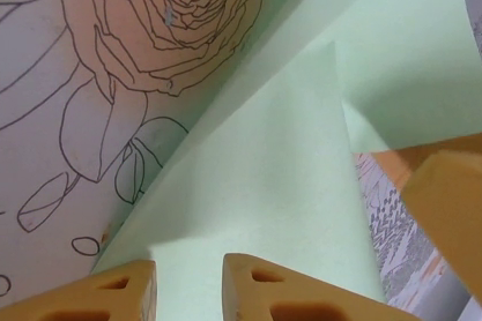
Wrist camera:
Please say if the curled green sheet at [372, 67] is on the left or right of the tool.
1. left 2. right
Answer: 2.
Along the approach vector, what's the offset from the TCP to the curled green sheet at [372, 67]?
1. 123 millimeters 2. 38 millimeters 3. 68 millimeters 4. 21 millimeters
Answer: 2.
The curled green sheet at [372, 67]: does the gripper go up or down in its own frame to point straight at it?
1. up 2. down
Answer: 1.
